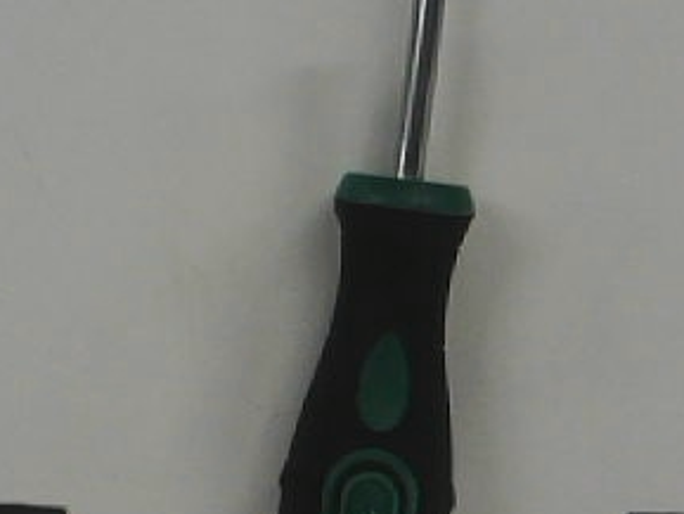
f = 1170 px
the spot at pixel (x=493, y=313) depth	9.3 in
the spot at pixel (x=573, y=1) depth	9.1 in
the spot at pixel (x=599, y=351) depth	9.4 in
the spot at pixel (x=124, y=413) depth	9.3 in
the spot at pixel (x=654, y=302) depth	9.4 in
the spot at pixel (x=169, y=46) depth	9.0 in
